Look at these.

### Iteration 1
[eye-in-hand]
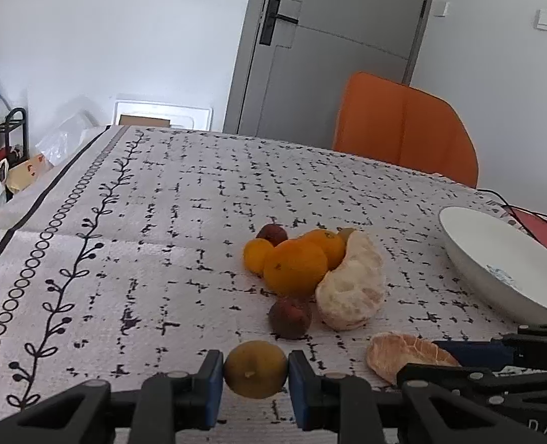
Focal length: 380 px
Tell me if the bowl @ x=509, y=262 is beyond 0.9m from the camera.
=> no

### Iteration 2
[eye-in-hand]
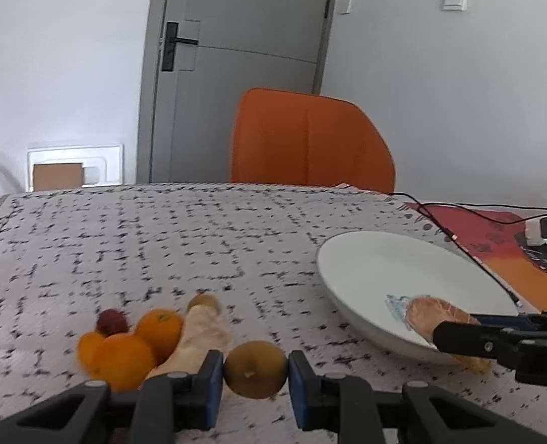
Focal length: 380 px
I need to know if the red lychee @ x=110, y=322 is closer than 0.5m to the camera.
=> yes
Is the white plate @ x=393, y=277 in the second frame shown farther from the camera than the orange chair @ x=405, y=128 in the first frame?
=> no
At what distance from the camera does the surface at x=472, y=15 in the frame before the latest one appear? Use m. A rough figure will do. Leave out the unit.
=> 1.31

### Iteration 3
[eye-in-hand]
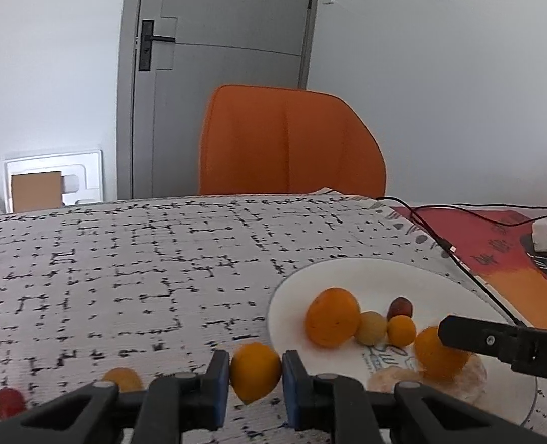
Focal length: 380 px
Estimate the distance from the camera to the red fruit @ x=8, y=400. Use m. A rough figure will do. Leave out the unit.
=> 0.15
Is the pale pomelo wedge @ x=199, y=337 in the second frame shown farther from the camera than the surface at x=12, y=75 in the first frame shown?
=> no
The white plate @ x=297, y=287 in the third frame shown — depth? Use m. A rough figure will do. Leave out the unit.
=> 0.28
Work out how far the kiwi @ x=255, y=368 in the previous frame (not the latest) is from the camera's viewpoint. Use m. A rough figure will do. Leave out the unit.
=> 0.13
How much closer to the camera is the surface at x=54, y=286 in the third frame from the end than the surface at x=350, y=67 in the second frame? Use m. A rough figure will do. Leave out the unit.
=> 1.42
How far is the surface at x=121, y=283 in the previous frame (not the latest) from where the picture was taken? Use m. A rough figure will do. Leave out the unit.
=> 0.30
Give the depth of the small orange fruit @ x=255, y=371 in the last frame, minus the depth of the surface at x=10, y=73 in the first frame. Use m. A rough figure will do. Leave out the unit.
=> -1.28
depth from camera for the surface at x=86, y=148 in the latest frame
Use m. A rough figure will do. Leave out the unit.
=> 1.50
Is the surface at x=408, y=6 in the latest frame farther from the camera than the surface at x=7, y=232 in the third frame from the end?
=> yes
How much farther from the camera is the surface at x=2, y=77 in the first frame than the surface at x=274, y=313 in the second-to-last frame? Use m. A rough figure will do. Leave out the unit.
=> 1.10
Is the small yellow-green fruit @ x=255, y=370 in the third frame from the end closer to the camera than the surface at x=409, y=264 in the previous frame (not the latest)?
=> yes
